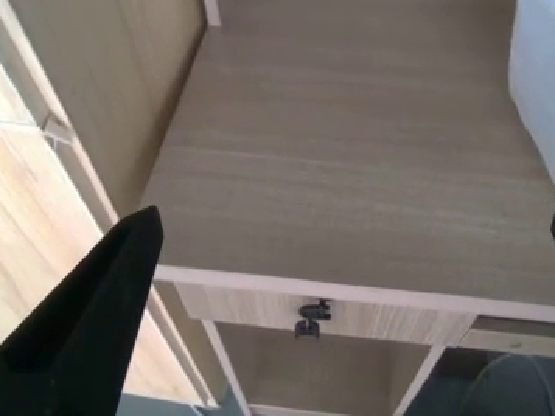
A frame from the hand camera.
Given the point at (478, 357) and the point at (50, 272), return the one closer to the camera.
the point at (50, 272)

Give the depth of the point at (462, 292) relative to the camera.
~410 mm

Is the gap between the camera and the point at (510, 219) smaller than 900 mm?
yes

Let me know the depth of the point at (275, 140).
~518 mm

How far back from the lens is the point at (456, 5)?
~655 mm

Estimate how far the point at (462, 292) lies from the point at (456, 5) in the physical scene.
~413 mm

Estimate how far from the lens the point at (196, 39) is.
~619 mm

